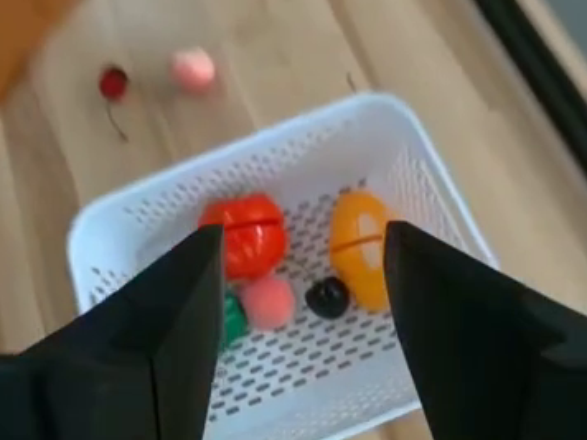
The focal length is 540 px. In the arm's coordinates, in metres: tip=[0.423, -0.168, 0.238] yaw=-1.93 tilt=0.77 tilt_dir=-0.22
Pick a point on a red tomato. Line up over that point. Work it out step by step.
Red tomato: pixel (246, 233)
Spot straight below the gripper: (331, 335)
Error right in the image ≈ -0.045 m
Error up in the image ≈ 0.052 m
Image right, in the arm's axes = (cos(yaw), sin(yaw)) = (cos(-1.93), sin(-1.93)) = (-0.352, -0.936)
Image up, in the arm's axes = (-sin(yaw), cos(yaw)) = (0.936, -0.352)
Move = error right × image right + error up × image up = -0.045 × (-0.352, -0.936) + 0.052 × (0.936, -0.352) = (0.065, 0.024) m
Target = tip + move = (0.423, -0.168) + (0.065, 0.024) = (0.488, -0.144) m
Distance to move = √(0.065² + 0.024²) = 0.069 m
Lined up to begin with (within 0.02 m)? 0.069 ≥ 0.02, so no
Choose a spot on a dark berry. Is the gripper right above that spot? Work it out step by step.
Dark berry: pixel (328, 295)
Spot straight below the gripper: (331, 335)
Error right in the image ≈ 0.000 m
Error up in the image ≈ 0.021 m
Image right, in the arm's axes = (cos(yaw), sin(yaw)) = (cos(-1.93), sin(-1.93)) = (-0.352, -0.936)
Image up, in the arm's axes = (-sin(yaw), cos(yaw)) = (0.936, -0.352)
Move = error right × image right + error up × image up = 0.000 × (-0.352, -0.936) + 0.021 × (0.936, -0.352) = (0.020, -0.007) m
Target = tip + move = (0.423, -0.168) + (0.020, -0.007) = (0.443, -0.175) m
Distance to move = √(0.020² + (-0.007)²) = 0.021 m
Lined up (within 0.02 m)? 0.021 ≥ 0.02, so no
